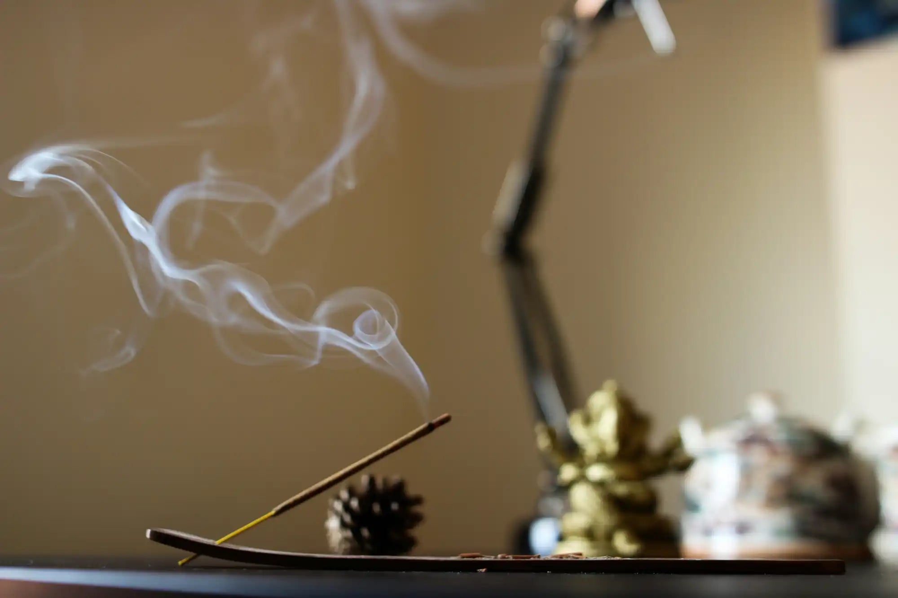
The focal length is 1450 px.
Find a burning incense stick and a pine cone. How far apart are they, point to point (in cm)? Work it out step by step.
Burning incense stick: at (336, 477), depth ≈ 54.5 cm
Pine cone: at (372, 518), depth ≈ 59.4 cm
Gap across the image ≈ 2.5 cm
Depth gap = 59.4 - 54.5 = 4.9 cm
Distance = √(gap across the image² + depth gap²) = √(2.5² + 4.9²) = 5.5 cm
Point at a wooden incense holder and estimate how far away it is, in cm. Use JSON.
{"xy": [502, 566], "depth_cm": 50.7}
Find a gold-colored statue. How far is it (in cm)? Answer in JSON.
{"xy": [611, 479], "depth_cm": 67.0}
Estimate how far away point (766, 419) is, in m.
0.691
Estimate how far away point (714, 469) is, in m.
0.681
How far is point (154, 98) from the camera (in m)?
0.722
